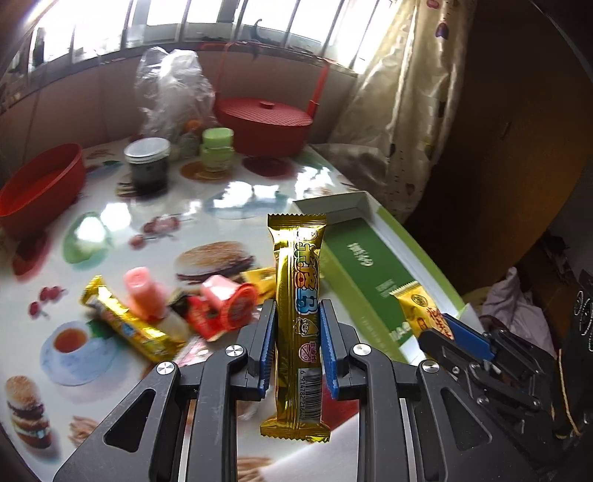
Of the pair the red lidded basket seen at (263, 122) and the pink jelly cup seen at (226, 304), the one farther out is the red lidded basket.
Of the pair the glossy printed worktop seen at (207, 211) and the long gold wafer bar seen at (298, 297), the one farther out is the glossy printed worktop.
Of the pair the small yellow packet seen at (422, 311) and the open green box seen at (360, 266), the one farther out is the open green box.
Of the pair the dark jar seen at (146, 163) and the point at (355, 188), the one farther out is the point at (355, 188).
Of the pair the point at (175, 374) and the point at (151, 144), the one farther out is the point at (151, 144).
